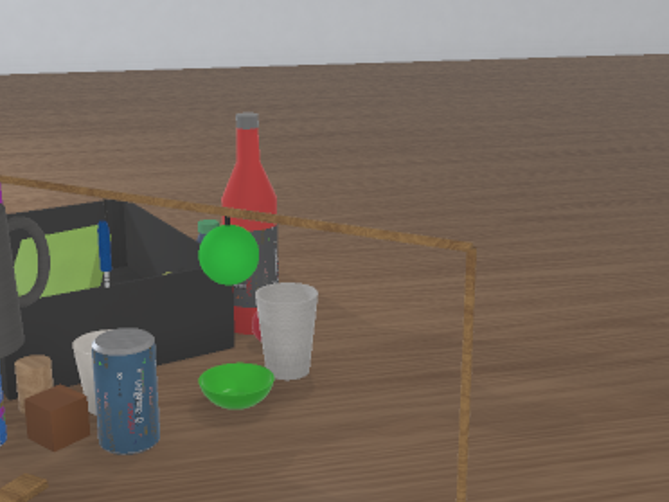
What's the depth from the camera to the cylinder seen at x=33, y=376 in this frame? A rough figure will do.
44 inches
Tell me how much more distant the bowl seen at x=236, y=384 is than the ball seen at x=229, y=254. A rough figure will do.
20 inches
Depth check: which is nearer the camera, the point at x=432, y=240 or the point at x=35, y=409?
the point at x=432, y=240
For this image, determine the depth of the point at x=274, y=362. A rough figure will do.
48 inches
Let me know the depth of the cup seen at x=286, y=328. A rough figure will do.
47 inches
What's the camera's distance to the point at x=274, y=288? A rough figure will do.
49 inches
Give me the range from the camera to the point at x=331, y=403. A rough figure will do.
46 inches
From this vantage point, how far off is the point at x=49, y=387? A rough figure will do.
45 inches
